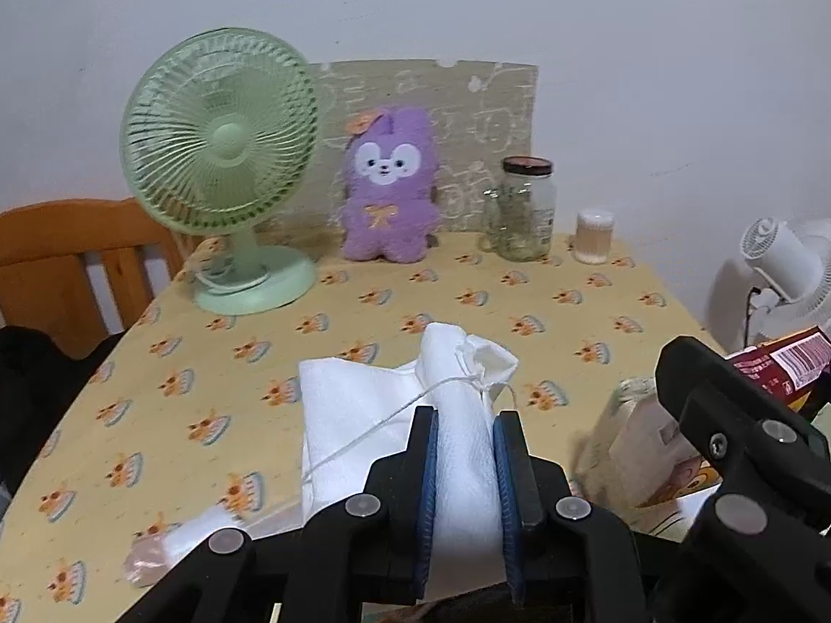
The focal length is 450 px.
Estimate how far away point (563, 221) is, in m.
0.739
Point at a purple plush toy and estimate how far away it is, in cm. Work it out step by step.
Location: (390, 214)
Edges: (347, 185), (432, 185)
Span in pixels = 432 - 347 = 85 px
Real span ≈ 11.9 cm
Distance = focal length × real span / span in pixels = 450 × 11.9 / 85 = 63.0 cm
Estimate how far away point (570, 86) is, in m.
0.628
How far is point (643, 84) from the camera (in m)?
0.628
